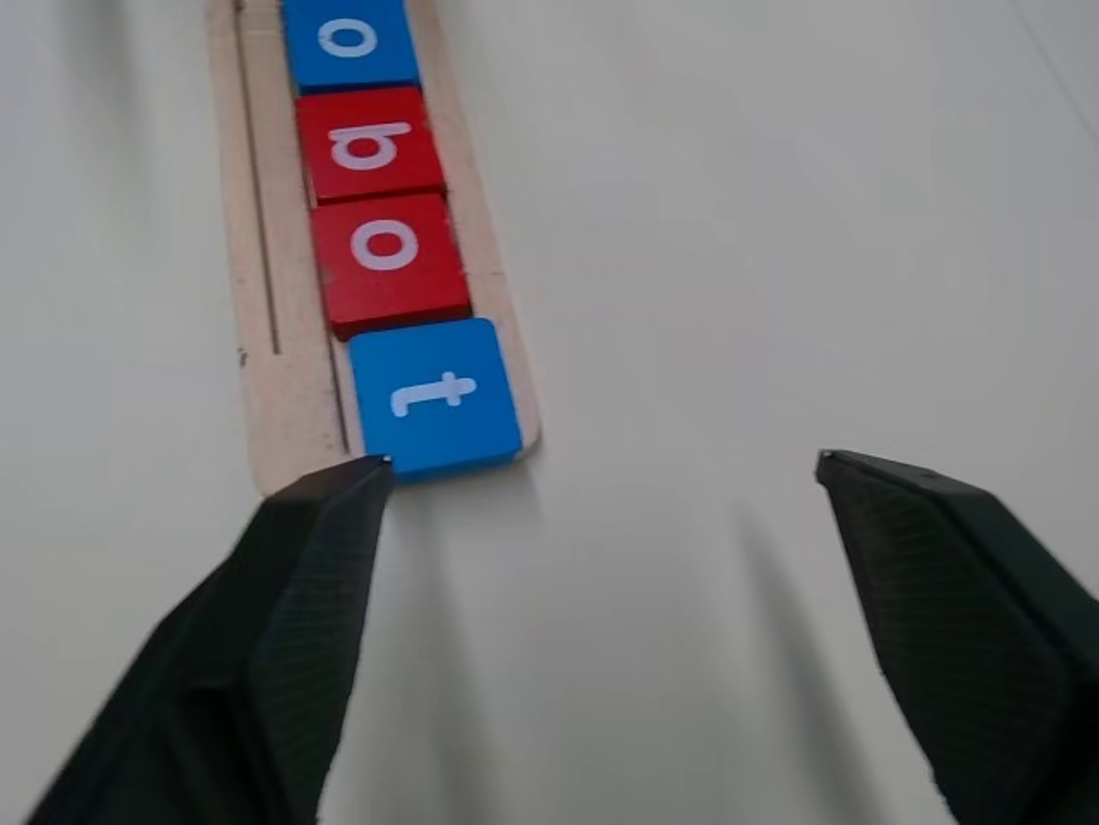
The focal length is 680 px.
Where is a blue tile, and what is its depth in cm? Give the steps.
Position in the image: (437, 408)
Endpoints: (422, 327), (449, 472)
Apparent span = sqrt((449 - 422)^2 + (472 - 327)^2) = 147 px
Physical span ≈ 3.4 cm
Depth = focal length * physical span / apparent span = 680 * 3.4 / 147 = 15.7 cm
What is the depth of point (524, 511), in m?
0.15
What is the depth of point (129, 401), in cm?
14.4
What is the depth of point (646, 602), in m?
0.15
